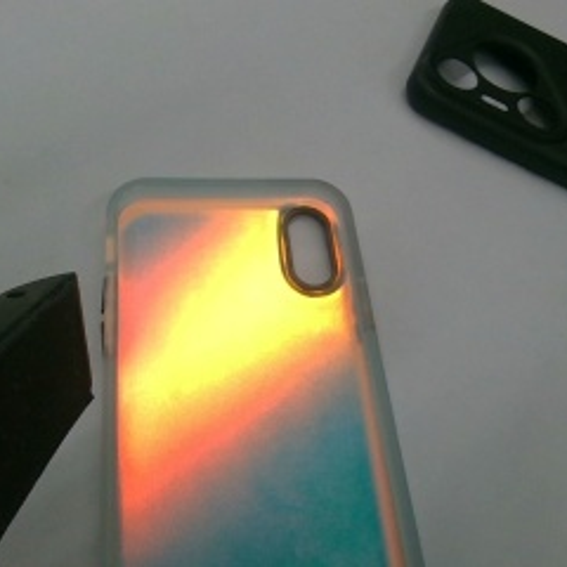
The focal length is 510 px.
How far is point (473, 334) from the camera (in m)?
0.165
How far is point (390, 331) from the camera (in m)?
0.160
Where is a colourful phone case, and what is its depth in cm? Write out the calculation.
Position in the image: (246, 390)
Edge pixels: (102, 373), (383, 373)
Size in pixels = 383 - 102 = 281 px
True size ≈ 8.0 cm
Depth = focal length · true size / size in pixels = 510 · 8.0 / 281 = 14.5 cm
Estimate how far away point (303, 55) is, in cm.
20.6
